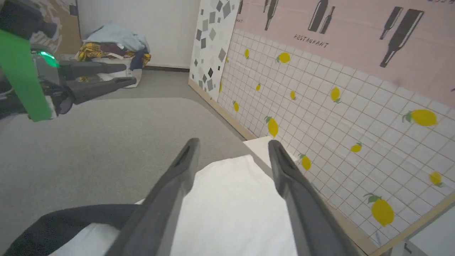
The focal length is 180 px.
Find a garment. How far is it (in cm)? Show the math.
Position in the image: (109, 33)
Edges: (92, 32), (146, 41)
Span in pixels = √((146 - 92)² + (41 - 32)²) = 55 px
True span ≈ 46.4 cm
Distance from the camera = focal length · true span / span in pixels = 180 · 46.4 / 55 = 151.9 cm
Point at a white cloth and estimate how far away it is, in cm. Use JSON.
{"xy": [234, 222], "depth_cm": 27.5}
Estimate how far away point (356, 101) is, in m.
0.685
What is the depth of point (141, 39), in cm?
143.8
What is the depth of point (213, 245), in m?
0.239
